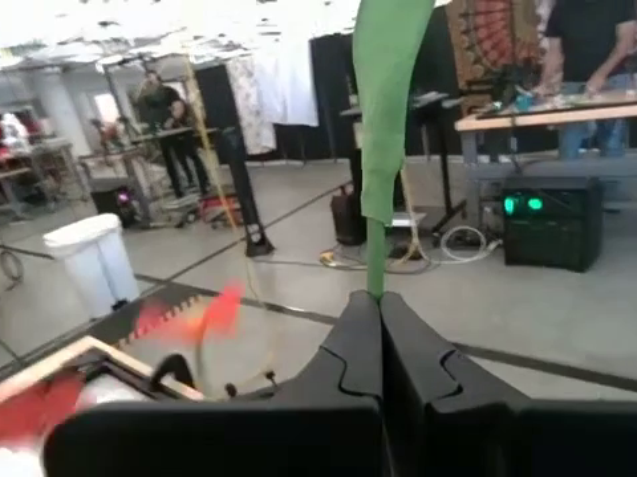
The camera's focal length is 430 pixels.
distant one of point (544, 139), point (76, 130)	point (76, 130)
point (366, 338) depth from viewpoint (centimetres)	8
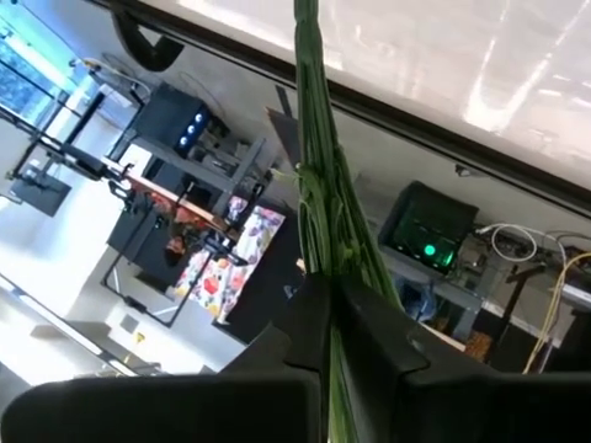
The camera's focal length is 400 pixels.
distant one of point (373, 203), point (378, 156)	point (373, 203)
point (229, 102) depth from viewpoint (centimetres)	295
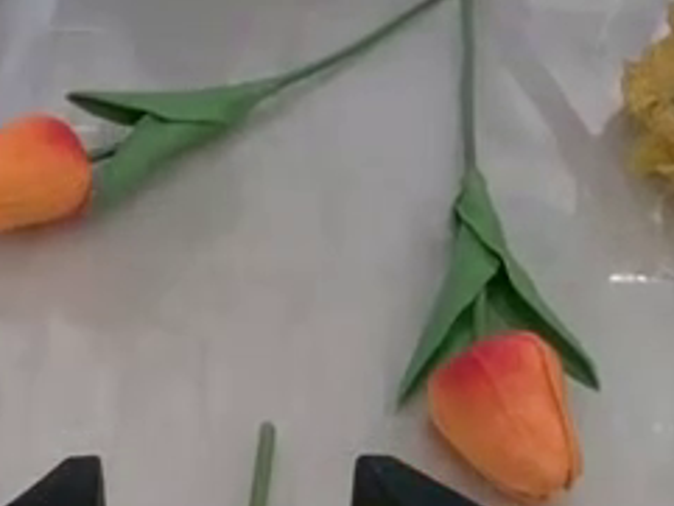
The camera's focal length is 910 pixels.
distant one of point (650, 334), point (289, 152)	point (289, 152)
point (378, 88) depth from viewpoint (centimetres)	41
